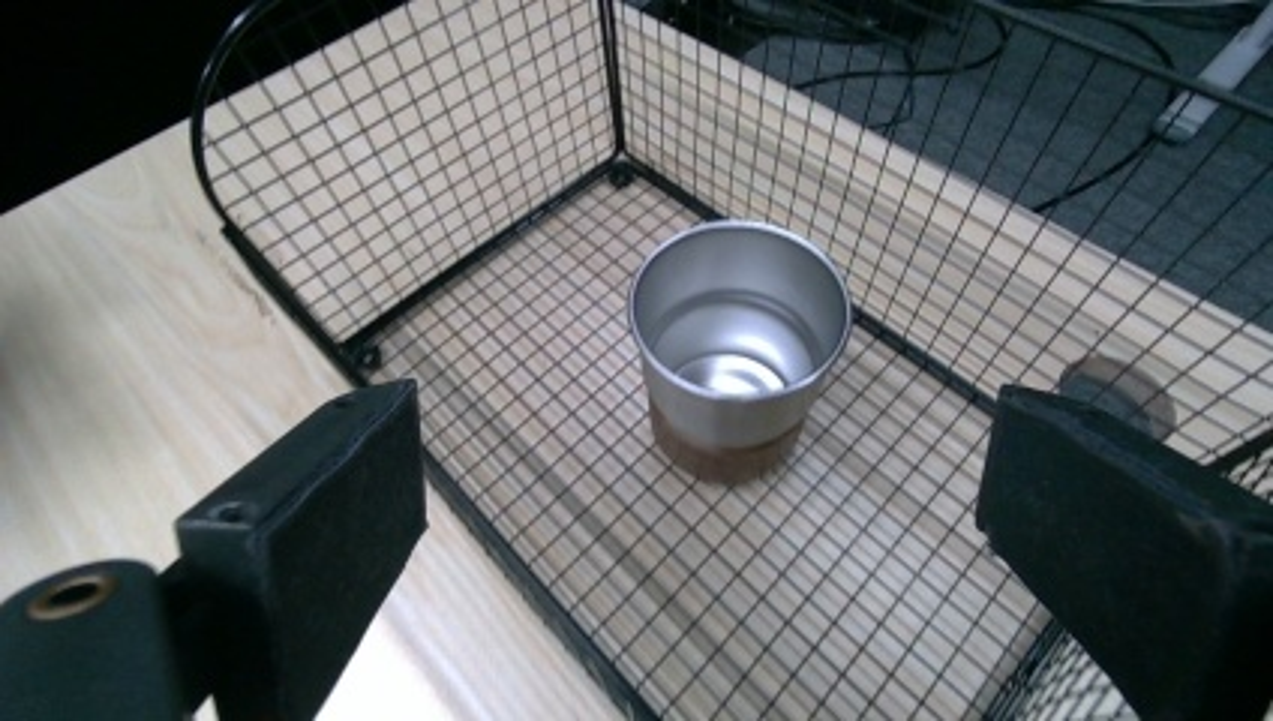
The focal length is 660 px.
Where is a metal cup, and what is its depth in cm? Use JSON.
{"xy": [740, 310], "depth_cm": 28.6}
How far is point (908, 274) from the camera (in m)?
0.344
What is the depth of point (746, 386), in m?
0.307
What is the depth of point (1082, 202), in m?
1.168
